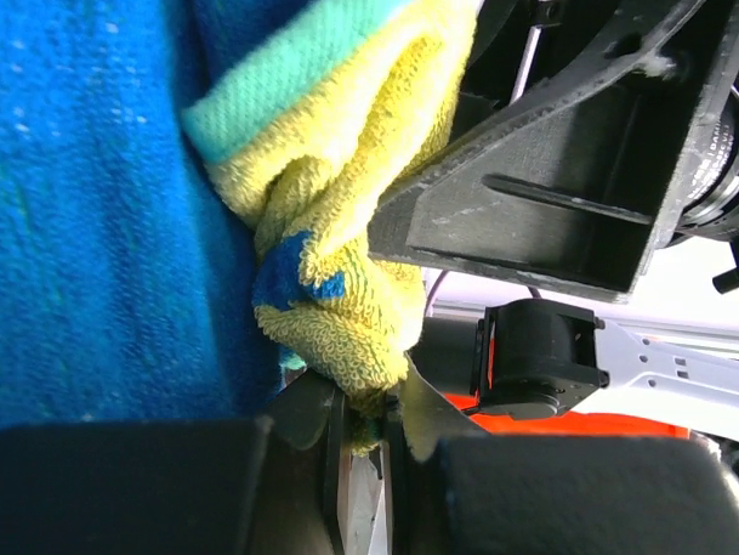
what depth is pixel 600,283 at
0.131 m.

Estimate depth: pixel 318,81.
0.089 m.

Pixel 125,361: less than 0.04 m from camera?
No.

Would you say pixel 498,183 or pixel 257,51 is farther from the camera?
Pixel 498,183.

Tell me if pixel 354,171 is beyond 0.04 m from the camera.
Yes.

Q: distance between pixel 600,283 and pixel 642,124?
0.045 m.

